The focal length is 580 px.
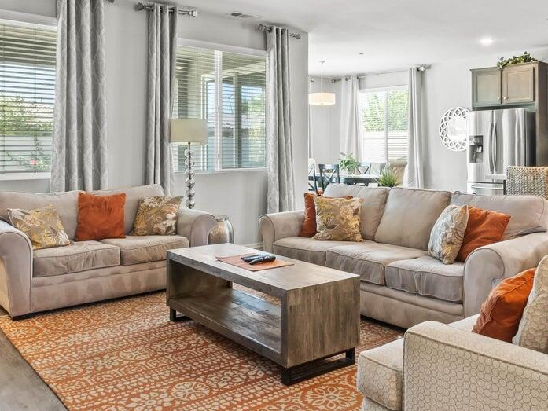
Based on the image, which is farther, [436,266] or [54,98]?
[54,98]

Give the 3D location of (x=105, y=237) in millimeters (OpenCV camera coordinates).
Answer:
(-1390, 244, 5093)

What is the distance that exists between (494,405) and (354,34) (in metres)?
6.44

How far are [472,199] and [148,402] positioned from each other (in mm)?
2574

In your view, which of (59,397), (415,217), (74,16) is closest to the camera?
(59,397)

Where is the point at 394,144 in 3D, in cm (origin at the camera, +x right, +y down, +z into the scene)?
(235, -121, 1113)

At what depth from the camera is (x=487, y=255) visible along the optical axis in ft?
11.1

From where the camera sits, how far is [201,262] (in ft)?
12.5

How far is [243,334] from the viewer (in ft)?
11.2

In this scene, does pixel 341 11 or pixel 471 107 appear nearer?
pixel 341 11

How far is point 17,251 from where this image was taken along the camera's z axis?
424cm

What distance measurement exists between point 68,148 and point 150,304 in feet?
5.65

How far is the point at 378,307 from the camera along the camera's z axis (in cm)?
404

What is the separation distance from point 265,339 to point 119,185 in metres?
3.10

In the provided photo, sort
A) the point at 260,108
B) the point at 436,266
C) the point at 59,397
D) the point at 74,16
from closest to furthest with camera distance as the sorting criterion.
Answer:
1. the point at 59,397
2. the point at 436,266
3. the point at 74,16
4. the point at 260,108

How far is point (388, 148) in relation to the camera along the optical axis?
11246mm

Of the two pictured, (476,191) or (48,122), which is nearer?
(48,122)

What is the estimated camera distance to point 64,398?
306 cm

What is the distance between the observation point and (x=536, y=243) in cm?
362

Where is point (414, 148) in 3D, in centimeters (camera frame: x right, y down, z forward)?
(258, -106, 1043)

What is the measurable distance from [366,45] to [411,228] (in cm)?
457

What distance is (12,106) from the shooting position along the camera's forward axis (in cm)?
530

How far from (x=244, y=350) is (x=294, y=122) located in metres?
4.15
